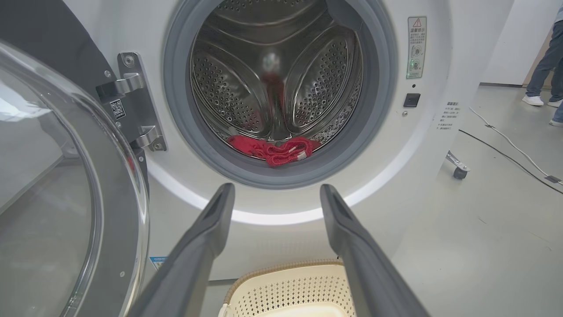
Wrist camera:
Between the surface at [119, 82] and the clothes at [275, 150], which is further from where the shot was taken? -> clothes at [275, 150]
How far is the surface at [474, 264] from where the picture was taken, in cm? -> 56.7
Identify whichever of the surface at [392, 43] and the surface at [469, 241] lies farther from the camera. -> surface at [469, 241]
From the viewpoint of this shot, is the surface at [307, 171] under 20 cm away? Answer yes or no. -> No
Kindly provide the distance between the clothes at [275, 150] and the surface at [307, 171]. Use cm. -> 8.6
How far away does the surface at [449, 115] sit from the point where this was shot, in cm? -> 31.1
